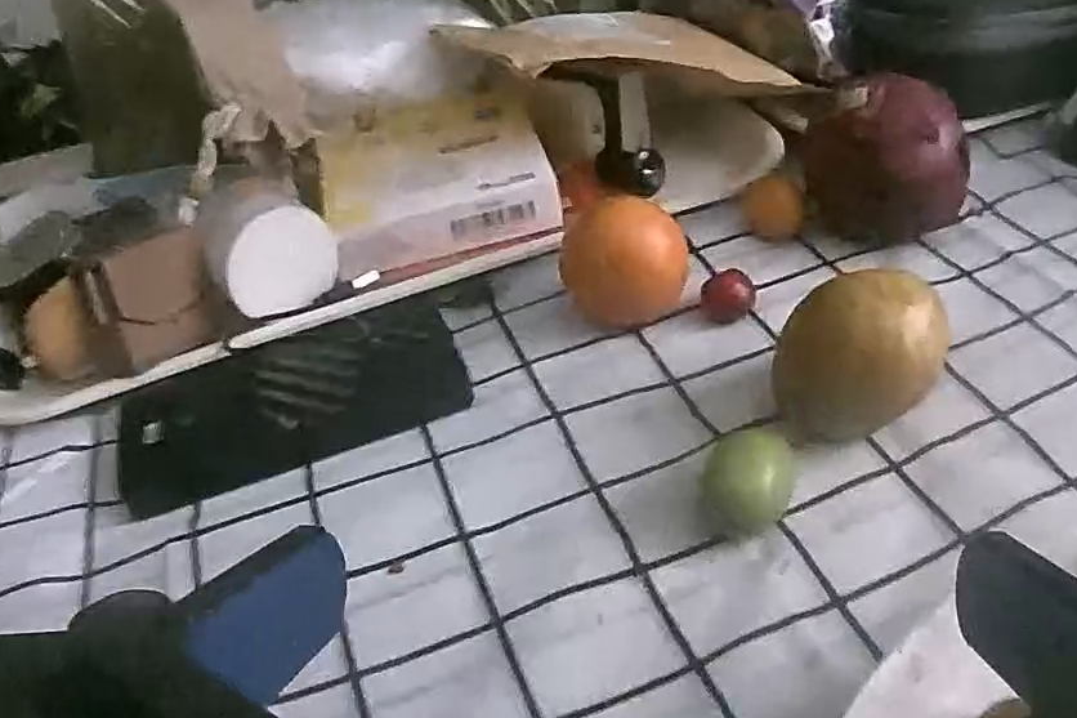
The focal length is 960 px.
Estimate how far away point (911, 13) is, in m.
0.483
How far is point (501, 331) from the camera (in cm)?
40.0
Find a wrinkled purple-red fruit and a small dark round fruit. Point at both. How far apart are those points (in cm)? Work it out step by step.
Wrinkled purple-red fruit: pixel (885, 166), depth: about 39.5 cm
Small dark round fruit: pixel (727, 294), depth: about 38.5 cm
Difference across the image: about 8.8 cm
Depth difference = 39.5 - 38.5 = 1.0 cm
Total distance = sqrt(difference across the image^2 + depth difference^2) = sqrt(8.8^2 + 1.0^2) = 8.9 cm
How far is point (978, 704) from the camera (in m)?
0.220
